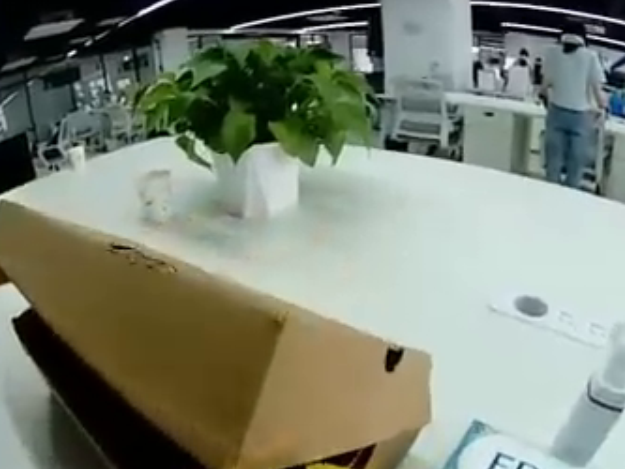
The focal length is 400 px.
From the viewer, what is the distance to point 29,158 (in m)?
2.149

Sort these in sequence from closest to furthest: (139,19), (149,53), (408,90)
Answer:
(408,90) < (139,19) < (149,53)

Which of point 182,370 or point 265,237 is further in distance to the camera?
point 265,237

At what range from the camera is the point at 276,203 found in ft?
2.210

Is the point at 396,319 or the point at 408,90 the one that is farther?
the point at 408,90

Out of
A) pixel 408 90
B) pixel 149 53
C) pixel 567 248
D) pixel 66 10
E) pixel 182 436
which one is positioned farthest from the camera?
pixel 149 53

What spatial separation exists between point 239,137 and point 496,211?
18.17 inches

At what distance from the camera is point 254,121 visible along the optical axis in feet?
1.698

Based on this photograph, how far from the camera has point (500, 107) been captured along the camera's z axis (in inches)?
106.87

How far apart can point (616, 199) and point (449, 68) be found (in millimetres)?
3142

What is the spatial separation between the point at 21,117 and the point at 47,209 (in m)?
5.940

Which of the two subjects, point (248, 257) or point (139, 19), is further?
point (139, 19)

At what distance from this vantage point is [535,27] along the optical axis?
5016 mm

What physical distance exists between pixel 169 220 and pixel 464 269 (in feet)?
1.646

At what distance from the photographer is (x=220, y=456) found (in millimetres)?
75

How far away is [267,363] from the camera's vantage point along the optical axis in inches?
3.15

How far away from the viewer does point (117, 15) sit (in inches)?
196.51

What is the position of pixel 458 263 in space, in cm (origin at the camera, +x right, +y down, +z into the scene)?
(19.2, 3.5, 49.4)

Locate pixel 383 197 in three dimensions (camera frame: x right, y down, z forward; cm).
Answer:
(13.4, -6.9, 73.6)

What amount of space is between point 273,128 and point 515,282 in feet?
1.237

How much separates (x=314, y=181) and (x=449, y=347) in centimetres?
57.3

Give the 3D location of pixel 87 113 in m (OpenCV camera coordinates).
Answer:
(-3.073, -1.774, 4.706)

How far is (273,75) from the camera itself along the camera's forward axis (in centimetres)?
55.6
